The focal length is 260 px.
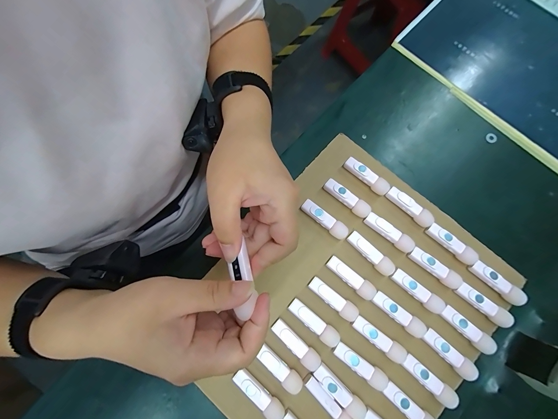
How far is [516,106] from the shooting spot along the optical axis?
1.217 ft

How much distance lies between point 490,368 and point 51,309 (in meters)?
0.432

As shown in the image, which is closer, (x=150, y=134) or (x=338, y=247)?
(x=150, y=134)

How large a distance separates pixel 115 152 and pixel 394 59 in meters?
0.408

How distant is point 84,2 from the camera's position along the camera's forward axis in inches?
6.02

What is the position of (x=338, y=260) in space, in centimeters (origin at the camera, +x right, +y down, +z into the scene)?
(7.1, 6.1, 30.9)

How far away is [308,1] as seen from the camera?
1308 mm

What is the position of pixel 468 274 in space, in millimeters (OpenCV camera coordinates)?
(233, 80, 317)

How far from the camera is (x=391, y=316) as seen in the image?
0.296 meters

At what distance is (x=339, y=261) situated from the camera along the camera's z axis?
30.9 centimetres

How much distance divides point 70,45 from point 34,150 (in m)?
0.074

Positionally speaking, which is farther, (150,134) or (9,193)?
(150,134)

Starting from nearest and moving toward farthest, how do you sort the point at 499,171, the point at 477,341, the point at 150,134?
the point at 150,134
the point at 477,341
the point at 499,171

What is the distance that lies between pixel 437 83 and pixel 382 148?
0.141 meters

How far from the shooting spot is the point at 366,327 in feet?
0.952

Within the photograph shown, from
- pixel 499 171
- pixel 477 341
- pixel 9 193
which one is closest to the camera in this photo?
pixel 9 193

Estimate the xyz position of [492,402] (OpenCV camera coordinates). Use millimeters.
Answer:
(236, 213, 286)

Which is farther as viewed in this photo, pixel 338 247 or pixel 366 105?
pixel 366 105

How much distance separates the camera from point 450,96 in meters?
0.381

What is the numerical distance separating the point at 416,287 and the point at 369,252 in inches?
2.51

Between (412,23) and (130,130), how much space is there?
1.454 ft

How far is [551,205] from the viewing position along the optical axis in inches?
13.53

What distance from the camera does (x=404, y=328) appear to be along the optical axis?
0.297m
